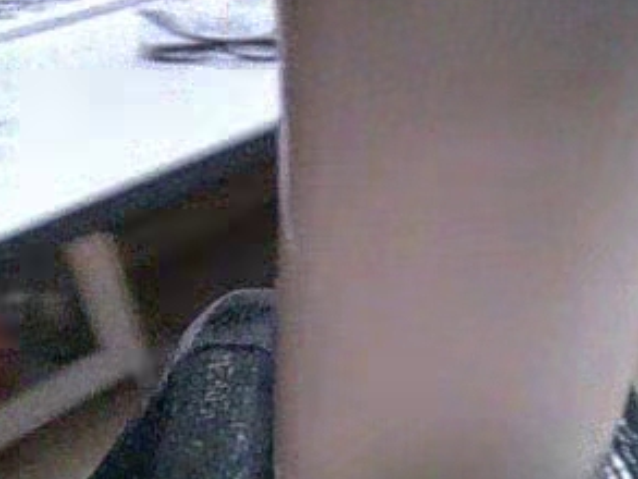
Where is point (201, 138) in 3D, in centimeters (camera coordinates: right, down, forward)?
(-6.0, -5.1, 44.7)

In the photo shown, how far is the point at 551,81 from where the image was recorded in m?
0.059

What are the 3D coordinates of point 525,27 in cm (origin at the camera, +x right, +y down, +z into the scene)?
(1.3, -1.4, 5.8)

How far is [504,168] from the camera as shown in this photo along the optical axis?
0.193 feet

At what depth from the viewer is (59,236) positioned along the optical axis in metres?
0.393

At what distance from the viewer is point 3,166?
18.09 inches

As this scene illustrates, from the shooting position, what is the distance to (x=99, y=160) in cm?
44.4

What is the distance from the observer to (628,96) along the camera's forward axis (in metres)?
0.061

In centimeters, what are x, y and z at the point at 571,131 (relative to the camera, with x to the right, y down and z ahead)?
(1.7, -0.7, 6.0)

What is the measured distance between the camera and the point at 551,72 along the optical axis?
5.9 cm

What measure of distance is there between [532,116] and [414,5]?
1.1cm

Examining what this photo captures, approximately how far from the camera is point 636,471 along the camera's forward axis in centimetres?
6.2

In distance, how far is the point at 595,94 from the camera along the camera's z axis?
6.0 centimetres
